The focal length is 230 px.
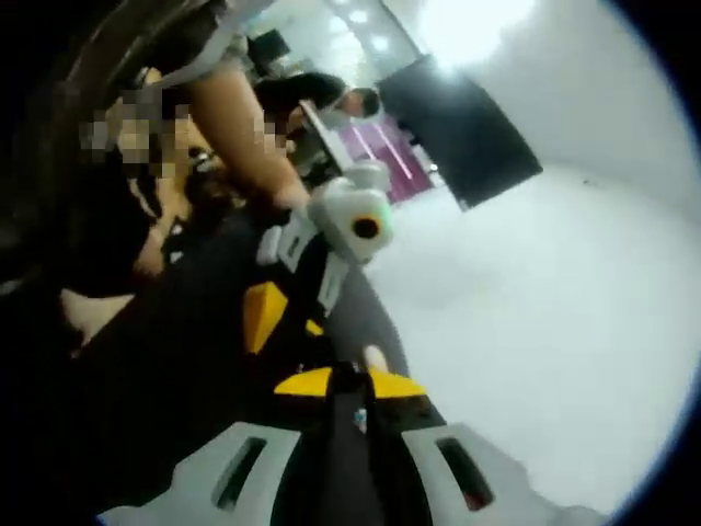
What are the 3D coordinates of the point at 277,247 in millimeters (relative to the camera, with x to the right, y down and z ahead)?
(-54, -13, 165)

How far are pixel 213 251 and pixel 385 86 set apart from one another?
91.5cm

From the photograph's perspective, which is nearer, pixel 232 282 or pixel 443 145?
pixel 232 282

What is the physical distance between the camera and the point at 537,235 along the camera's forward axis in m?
0.827

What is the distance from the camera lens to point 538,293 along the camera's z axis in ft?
2.090

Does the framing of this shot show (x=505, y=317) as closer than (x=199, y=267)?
No

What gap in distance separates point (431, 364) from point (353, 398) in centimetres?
56.9

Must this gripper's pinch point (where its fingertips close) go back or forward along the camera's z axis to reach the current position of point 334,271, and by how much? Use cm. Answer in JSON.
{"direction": "forward", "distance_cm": 9.7}

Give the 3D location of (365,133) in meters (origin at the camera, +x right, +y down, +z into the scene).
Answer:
(0.052, -0.479, 0.746)

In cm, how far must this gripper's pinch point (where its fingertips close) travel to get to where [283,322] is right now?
6.6

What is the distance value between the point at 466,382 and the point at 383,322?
1.090 feet

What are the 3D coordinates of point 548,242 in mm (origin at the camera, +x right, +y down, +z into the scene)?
(882, -98, 754)

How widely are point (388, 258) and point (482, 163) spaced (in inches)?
34.37

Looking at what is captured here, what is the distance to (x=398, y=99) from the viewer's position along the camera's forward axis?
2.266 ft

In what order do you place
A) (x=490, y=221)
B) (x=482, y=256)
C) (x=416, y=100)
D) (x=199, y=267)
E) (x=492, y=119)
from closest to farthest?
(x=199, y=267) → (x=492, y=119) → (x=416, y=100) → (x=482, y=256) → (x=490, y=221)

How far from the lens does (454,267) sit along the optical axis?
101.9 cm

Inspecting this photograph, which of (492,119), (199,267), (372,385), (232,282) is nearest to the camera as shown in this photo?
(372,385)

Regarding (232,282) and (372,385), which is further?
(232,282)

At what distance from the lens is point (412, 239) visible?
143.1 cm

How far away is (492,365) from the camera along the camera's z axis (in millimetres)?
569

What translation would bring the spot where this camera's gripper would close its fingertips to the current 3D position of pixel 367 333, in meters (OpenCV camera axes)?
(0.022, 0.084, 0.326)

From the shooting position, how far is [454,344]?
2.353 ft

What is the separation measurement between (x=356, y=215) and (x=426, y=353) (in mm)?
719

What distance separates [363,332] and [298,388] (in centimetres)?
35.0

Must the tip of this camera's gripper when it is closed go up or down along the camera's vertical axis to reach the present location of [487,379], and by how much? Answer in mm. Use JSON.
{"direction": "down", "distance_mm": 289}

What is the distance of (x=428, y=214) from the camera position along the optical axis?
1.568 m

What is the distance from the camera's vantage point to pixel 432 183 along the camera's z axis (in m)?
0.716
